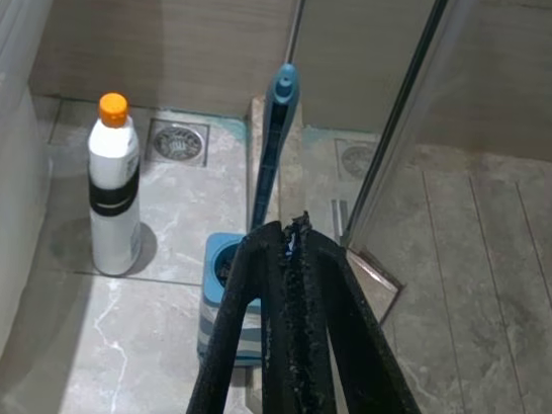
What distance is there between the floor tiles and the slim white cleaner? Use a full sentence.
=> The straight-line distance between the floor tiles and the slim white cleaner is 24.5 centimeters.
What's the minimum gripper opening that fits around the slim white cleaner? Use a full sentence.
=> Measured across, the slim white cleaner comes to 6.2 centimeters.
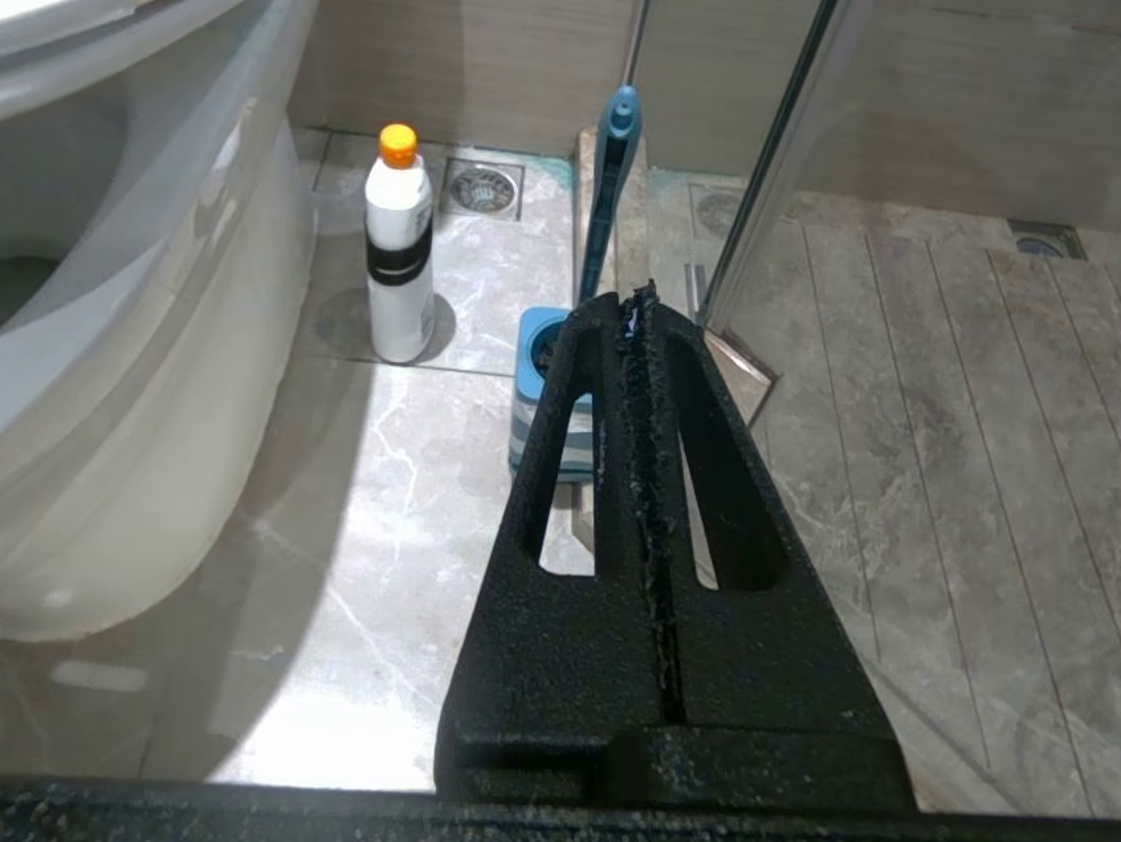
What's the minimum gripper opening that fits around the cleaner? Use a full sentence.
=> Measured across, the cleaner comes to 6.1 centimeters.
